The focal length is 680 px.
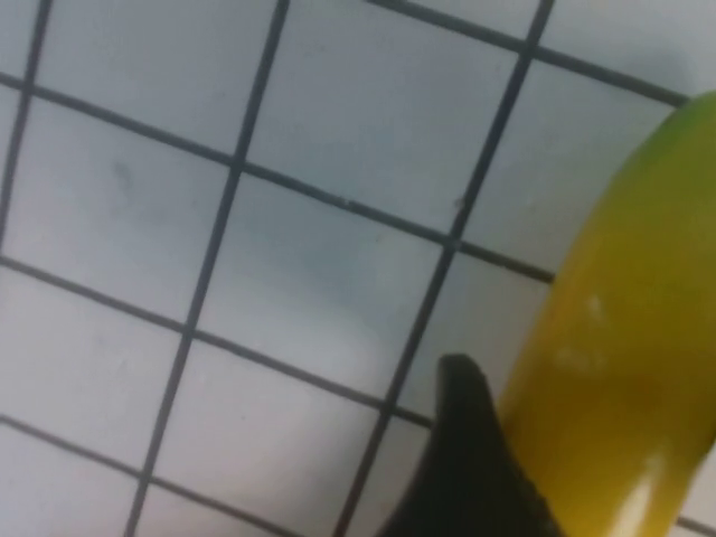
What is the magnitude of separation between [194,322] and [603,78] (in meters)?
0.10

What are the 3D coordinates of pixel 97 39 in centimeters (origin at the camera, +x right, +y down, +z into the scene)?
(-5.4, -5.1, 14.3)

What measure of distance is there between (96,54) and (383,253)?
73 mm

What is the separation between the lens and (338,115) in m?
0.14

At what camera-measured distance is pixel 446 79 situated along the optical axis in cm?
13.5

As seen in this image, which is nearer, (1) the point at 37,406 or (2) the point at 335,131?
(2) the point at 335,131

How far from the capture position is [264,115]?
142 millimetres

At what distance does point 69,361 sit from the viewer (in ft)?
0.53

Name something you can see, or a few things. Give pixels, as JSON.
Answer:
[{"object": "banana", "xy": [615, 379]}]

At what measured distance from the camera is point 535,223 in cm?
13.9

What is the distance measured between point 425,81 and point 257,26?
36 millimetres

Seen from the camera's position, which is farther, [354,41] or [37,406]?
[37,406]

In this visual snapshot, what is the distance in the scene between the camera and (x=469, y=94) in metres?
0.14

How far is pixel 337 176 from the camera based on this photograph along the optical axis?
0.14 meters

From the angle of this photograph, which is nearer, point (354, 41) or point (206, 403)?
point (354, 41)

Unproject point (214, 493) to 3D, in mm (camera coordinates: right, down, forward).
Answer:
(-34, 50, 163)

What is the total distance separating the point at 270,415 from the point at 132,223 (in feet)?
0.17

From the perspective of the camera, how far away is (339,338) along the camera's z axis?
0.15 metres
